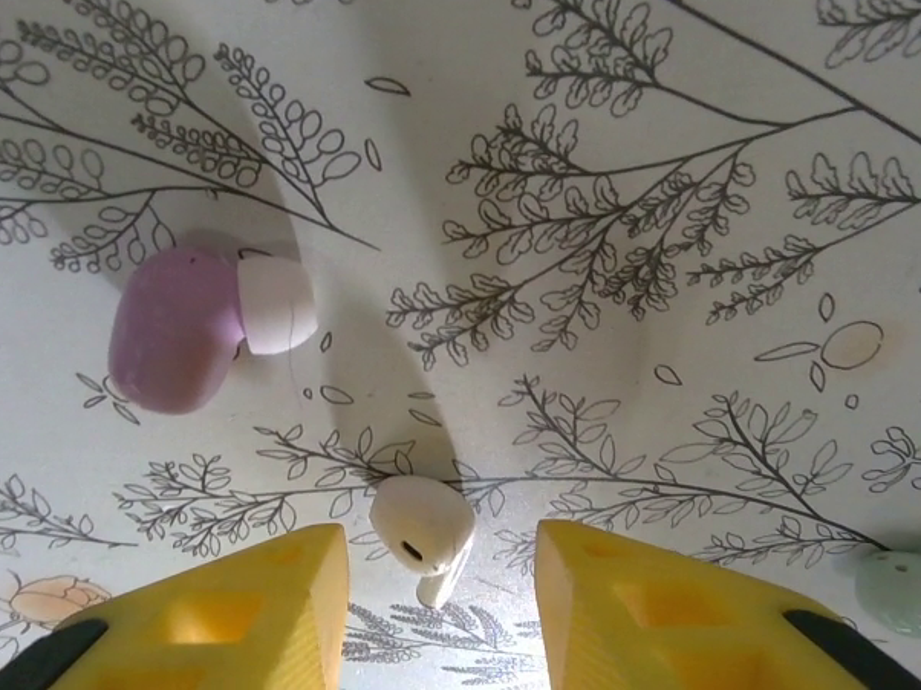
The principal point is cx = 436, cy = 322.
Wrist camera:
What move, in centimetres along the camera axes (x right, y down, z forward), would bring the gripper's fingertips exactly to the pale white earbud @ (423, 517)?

(-0.3, -0.4, 0.2)

